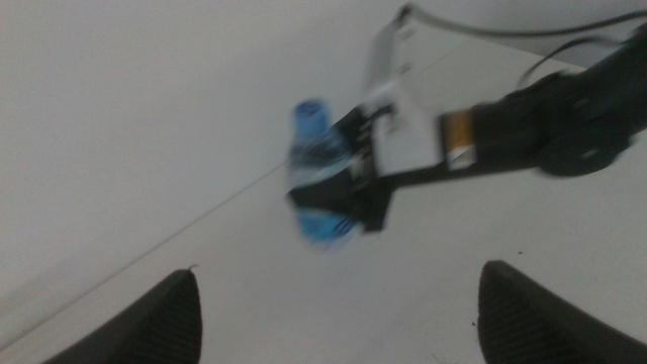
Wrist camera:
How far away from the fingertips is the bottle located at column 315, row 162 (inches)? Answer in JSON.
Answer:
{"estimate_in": 10.5}
